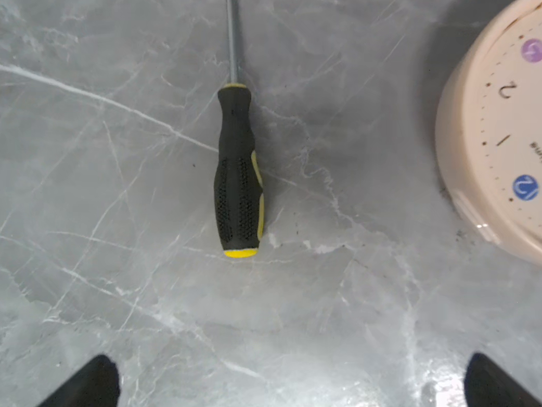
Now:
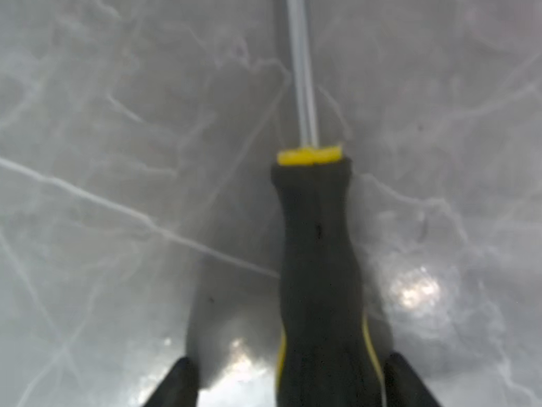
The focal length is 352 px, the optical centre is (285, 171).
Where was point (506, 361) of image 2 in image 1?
[335, 199]
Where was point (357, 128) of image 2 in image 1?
[259, 87]
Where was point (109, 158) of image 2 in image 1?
[158, 101]
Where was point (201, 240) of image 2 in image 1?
[192, 136]
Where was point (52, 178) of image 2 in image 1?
[134, 110]
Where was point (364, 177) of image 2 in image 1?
[262, 107]
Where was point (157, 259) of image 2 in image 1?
[172, 146]
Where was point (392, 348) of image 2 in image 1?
[278, 192]
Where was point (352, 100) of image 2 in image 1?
[257, 76]
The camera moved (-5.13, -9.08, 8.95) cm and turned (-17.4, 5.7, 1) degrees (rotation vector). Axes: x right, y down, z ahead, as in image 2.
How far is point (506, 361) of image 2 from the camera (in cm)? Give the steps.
Match in image 1: (335, 199)
Lens distortion: small, but non-square pixels can throw off triangulation
Estimated depth ≈ 9.4 cm
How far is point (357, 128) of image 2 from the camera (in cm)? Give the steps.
Match in image 1: (259, 87)
Lens distortion: small
With the camera's turn undone = (259, 87) rotated by (17.4, -5.7, -1) degrees = (214, -40)
Parallax in y = -40 - 128 = -168 px
Pixels from centre = -40 - 171 = -211 px
Depth = (focal length * move down - pixels from centre * move ahead) / parallax = (352 * (-9.08) - (-211) * 8.95) / (-168) = (-3196.16 - (-1888.45)) / (-168) = -1307.71 / (-168) = 7.8 cm
